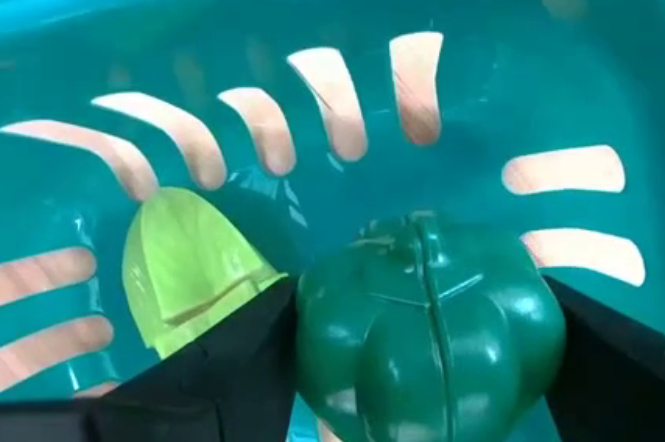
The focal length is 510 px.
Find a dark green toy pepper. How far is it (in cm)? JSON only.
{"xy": [429, 327], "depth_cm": 7.7}
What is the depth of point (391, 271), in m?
0.084
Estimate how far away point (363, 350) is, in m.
0.079
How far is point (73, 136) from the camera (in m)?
0.152
